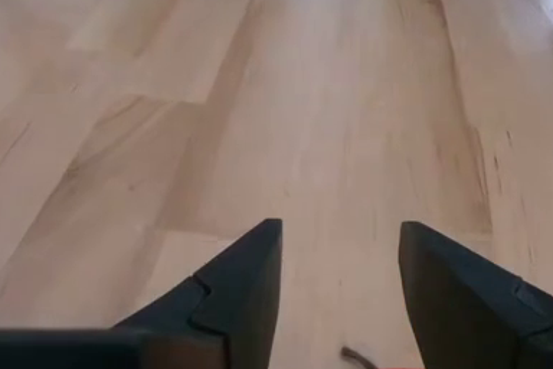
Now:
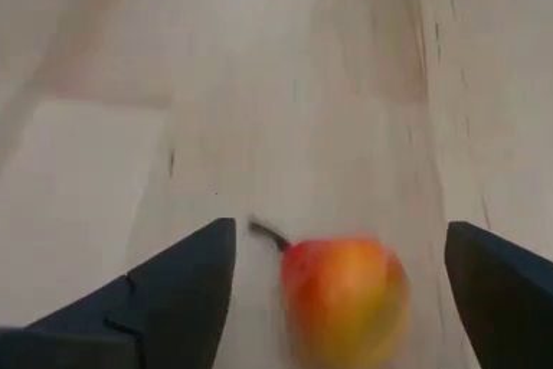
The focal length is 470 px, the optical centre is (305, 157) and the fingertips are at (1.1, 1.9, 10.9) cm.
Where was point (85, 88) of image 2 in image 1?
[201, 222]
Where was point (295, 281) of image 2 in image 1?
out of view
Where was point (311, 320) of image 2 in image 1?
out of view
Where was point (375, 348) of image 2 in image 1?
out of view
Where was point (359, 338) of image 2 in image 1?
out of view
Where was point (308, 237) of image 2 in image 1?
[397, 363]
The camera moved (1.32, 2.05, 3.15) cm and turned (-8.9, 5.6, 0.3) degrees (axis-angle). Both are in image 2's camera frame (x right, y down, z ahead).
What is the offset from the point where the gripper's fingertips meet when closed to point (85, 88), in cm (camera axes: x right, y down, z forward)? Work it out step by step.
Same point in image 1: (201, 222)
Lens distortion: small
With the camera's turn undone = (201, 222) rotated by (8.9, -5.6, -0.3) degrees = (153, 150)
Shift in x = 153 − 85 = 68 px
Pixels from centre = 153 − 305 = -152 px
Depth = (focal length × move right − pixels from centre × move ahead) ÷ shift = (470 × 1.32 − (-152) × 3.15) ÷ 68 = (620.4 − (-478.8)) ÷ 68 = 1099.2 ÷ 68 = 16.2 cm
Right of the camera = (x − centre x) × depth ÷ focal length = (85 − 305) × 16.2 ÷ 470 = -7.6 cm
Down from the camera = (y − centre y) × depth ÷ focal length = (88 − 157) × 16.2 ÷ 470 = -2.4 cm
Offset = (right, down, depth) − fingertips = (-7.6, -2.4, 16.2) − (1.1, 1.9, 10.9) = (-8.7, -4.3, 5.3) cm
Between the fingers? no
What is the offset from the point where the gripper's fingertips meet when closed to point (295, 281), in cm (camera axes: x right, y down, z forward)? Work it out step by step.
Same point in image 1: out of view, so can't triangulate
Depth by eye ≈ 10.9 cm
Right of the camera = (x − centre x) × depth ÷ focal length = (295 − 305) × 10.9 ÷ 470 = -0.2 cm
Down from the camera = (y − centre y) × depth ÷ focal length = (281 − 157) × 10.9 ÷ 470 = 2.9 cm
Offset = (right, down, depth) − fingertips = (-0.2, 2.9, 10.9) − (1.1, 1.9, 10.9) = (-1.3, 1.0, 0.0) cm
Between the fingers? yes
